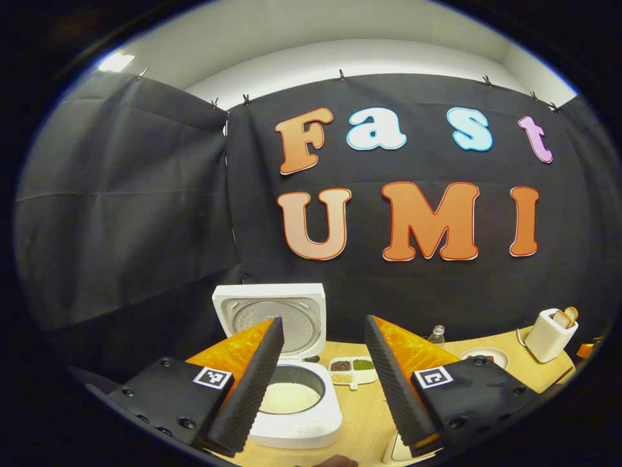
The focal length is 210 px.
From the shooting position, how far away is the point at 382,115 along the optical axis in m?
0.650

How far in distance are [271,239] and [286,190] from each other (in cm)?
25.9

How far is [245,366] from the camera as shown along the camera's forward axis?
0.259 feet

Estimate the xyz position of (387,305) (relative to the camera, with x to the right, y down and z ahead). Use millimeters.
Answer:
(283, 305, 696)

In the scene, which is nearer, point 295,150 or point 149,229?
point 149,229

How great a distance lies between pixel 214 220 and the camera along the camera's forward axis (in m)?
0.903

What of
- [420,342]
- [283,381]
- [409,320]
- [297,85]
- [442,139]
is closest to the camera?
[420,342]

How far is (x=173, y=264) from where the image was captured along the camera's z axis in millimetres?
661

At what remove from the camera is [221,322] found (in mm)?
397

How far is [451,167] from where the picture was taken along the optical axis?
1.817 feet

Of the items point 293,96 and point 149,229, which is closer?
point 149,229

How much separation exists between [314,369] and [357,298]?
0.387m

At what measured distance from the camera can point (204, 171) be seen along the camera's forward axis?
0.881 meters

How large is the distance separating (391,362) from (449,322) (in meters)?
0.755

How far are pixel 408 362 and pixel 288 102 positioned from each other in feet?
3.769

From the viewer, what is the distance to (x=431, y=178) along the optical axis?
1.952 feet

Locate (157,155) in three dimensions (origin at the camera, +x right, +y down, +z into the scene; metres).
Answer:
(-0.642, -0.365, 0.627)

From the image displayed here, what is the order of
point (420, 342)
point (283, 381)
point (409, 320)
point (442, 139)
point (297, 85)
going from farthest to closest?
point (297, 85) → point (409, 320) → point (442, 139) → point (283, 381) → point (420, 342)

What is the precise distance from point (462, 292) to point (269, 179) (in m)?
0.964

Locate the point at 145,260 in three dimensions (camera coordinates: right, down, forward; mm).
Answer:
(-579, 102, 544)

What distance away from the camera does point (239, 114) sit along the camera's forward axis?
0.986 m

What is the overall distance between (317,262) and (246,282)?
45.7cm
